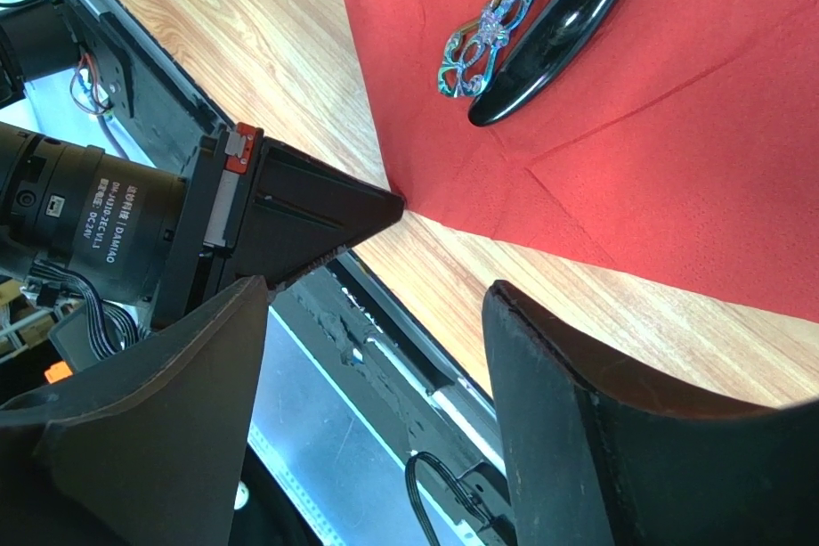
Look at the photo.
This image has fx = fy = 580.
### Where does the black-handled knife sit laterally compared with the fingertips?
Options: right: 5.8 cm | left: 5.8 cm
right: 5.8 cm

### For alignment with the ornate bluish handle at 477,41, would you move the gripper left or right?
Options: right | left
right

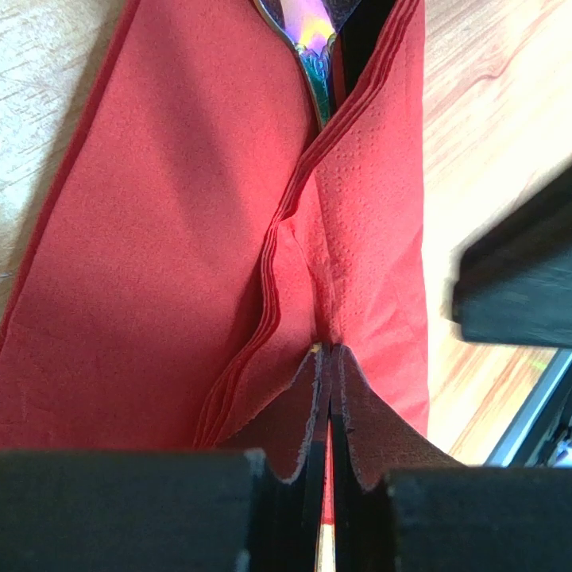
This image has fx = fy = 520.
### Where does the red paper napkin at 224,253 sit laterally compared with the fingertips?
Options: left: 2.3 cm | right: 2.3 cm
left: 2.3 cm

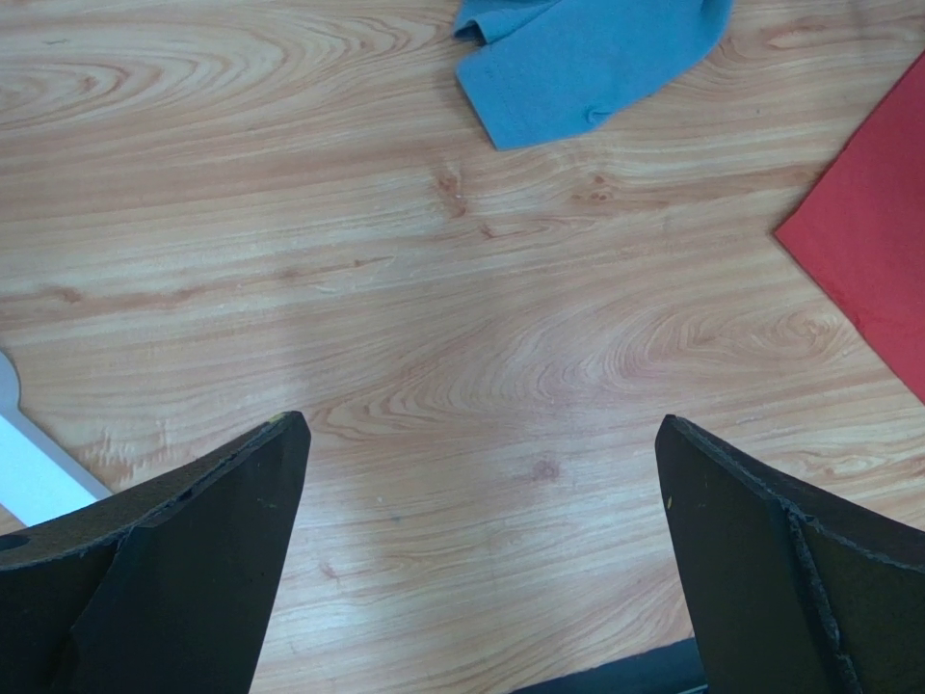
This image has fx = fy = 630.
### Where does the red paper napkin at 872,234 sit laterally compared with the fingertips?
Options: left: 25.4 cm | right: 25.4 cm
right: 25.4 cm

